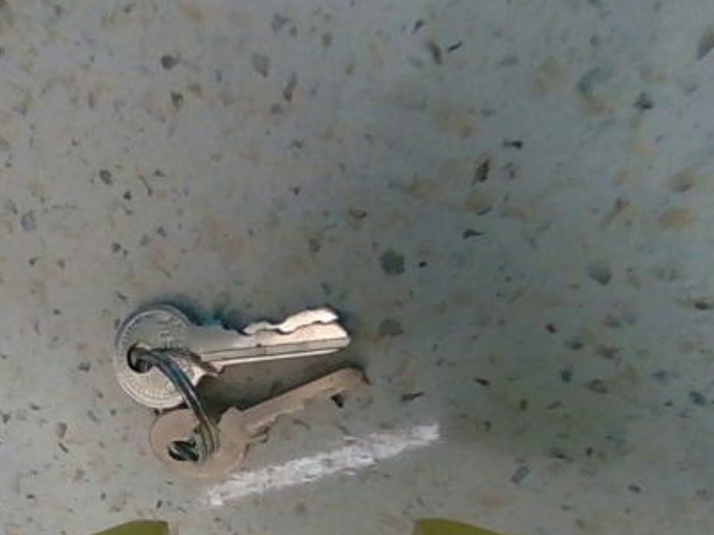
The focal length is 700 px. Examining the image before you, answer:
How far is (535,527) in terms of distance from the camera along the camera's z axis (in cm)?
11.0

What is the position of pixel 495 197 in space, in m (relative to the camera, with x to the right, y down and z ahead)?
(0.018, -0.009, 0.097)

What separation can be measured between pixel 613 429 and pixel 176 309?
0.07m

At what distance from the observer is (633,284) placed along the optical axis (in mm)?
96

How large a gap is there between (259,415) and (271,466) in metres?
0.01

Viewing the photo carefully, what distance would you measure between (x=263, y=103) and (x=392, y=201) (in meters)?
0.02

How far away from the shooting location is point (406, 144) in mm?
97

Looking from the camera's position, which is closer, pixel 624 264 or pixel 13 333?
pixel 624 264

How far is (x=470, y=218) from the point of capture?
9.8 cm

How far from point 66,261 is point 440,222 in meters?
0.06

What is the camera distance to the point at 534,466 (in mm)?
107

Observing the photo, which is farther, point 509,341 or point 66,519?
point 66,519

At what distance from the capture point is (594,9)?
0.09 metres

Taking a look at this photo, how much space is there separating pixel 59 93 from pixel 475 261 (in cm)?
6.8

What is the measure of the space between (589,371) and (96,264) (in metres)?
0.08

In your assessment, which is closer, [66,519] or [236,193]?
[236,193]

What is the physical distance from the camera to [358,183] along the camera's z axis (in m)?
0.10

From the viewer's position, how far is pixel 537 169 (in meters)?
0.10

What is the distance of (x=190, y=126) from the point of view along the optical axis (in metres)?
0.10

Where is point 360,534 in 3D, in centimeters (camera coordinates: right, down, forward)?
(0.1, 4.6, 11.7)

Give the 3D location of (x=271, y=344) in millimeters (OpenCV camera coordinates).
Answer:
(-14, 12, 110)
